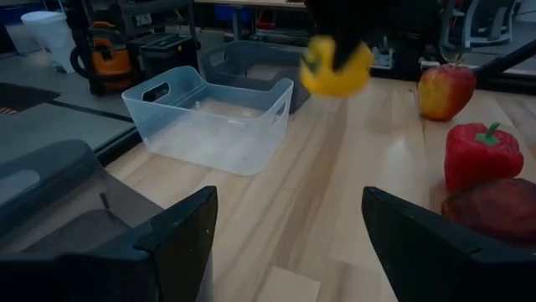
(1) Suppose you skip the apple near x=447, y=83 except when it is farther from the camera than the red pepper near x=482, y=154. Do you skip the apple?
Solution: No
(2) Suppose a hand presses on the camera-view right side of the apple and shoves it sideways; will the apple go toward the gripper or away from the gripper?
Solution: Toward the gripper
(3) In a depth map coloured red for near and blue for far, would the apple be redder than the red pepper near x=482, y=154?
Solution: No
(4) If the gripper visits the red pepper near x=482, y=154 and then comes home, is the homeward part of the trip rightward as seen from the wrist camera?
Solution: No
